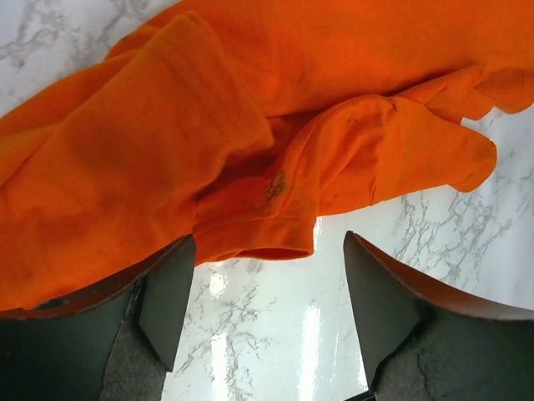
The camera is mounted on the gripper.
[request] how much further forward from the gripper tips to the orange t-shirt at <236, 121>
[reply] 5 centimeters
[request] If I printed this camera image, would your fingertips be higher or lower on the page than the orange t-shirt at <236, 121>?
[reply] lower
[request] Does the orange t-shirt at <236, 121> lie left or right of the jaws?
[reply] left
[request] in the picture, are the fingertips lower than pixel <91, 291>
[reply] no
